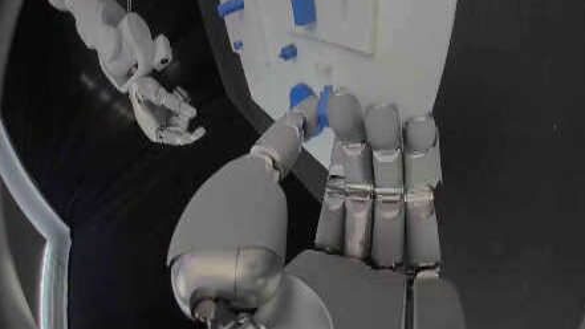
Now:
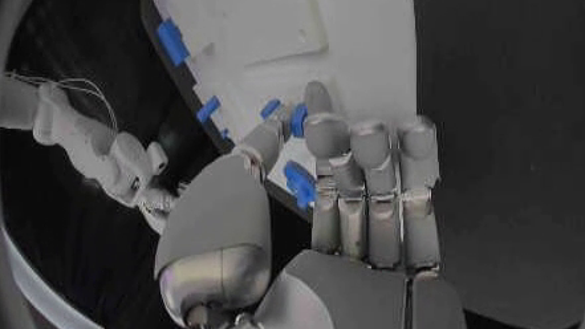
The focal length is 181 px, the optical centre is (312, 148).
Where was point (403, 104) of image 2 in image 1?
[445, 25]
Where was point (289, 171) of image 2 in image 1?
[296, 94]
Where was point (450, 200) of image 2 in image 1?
[466, 170]
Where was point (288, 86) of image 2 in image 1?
out of view
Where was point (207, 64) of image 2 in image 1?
out of view
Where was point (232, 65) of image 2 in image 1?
out of view
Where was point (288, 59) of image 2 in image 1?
out of view
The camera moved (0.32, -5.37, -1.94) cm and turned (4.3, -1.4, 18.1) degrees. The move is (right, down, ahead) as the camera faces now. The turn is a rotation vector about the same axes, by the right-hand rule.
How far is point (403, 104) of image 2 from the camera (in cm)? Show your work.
Match in image 1: (445, 25)
Lens distortion: too large to triangulate
Estimated depth ≈ 10.5 cm
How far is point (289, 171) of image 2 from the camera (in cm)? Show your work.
Match in image 1: (296, 94)
Lens distortion: too large to triangulate
Estimated depth ≈ 23.9 cm
